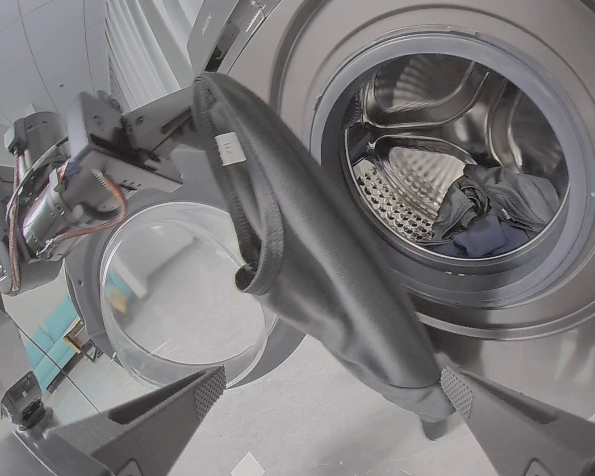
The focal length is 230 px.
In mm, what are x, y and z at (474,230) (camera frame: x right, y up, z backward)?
(292, 17, -319)

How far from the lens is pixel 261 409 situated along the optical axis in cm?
61.6

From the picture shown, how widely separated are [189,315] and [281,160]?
13.34 inches

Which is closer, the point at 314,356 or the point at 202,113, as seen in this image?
the point at 202,113

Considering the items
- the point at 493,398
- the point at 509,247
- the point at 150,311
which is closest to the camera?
the point at 493,398

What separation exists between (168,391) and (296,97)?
0.304m

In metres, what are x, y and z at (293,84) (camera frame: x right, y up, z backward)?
(-0.009, 0.186, -0.255)

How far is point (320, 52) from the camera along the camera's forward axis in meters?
0.203

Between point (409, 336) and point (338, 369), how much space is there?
54.6cm

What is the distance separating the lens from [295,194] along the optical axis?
139 millimetres

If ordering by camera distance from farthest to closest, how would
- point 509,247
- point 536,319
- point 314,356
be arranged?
point 314,356 → point 509,247 → point 536,319

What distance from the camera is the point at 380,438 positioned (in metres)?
0.385

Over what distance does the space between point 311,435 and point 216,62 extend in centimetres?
80.3

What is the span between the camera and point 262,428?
551 mm

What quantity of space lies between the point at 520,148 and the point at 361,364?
0.450 m

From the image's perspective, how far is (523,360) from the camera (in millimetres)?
215

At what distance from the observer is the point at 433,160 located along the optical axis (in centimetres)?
44.9

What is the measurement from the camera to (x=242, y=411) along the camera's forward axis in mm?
640

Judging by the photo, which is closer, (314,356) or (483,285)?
(483,285)

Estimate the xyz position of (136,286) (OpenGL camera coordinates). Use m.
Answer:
(-0.258, -0.073, -0.329)

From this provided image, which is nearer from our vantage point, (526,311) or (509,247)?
(526,311)

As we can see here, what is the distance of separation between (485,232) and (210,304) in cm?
47.0

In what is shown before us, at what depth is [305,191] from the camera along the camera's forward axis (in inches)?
5.48
